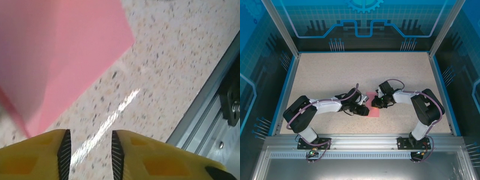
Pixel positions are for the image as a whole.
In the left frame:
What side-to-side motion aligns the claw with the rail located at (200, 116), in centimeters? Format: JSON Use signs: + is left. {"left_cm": -12.0}
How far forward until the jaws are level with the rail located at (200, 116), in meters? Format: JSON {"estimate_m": 0.130}
